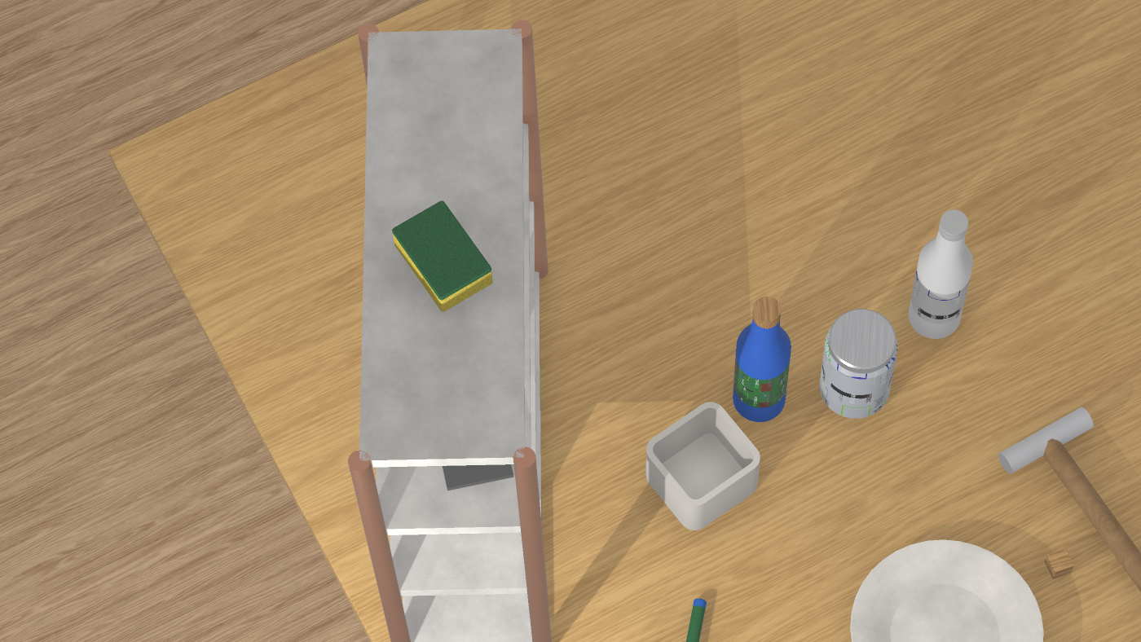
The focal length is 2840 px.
1. How far off is the bottle at (762, 364) from whoever took this picture? Reply in plain English.
10.1 ft from the camera.
2. Looking at this photo, what's the depth of the jar at (858, 363)? Reply in plain English.
10.2 ft.
3. Work out how far the bin at (702, 465) is from the camera's viewpoint. Reply in plain English.
10.5 ft.
4. What's the range from the camera to the spot at pixel (572, 306)? Reply in plain English.
That's 10.8 ft.
5. Next: the spot at pixel (914, 83) or the spot at pixel (441, 587), which is closer to the camera? Reply in plain English.
The spot at pixel (441, 587) is in front.
6. Of the two, the spot at pixel (910, 450) and the spot at pixel (495, 239), which is closest to the camera? Reply in plain English.
It's the spot at pixel (495, 239).
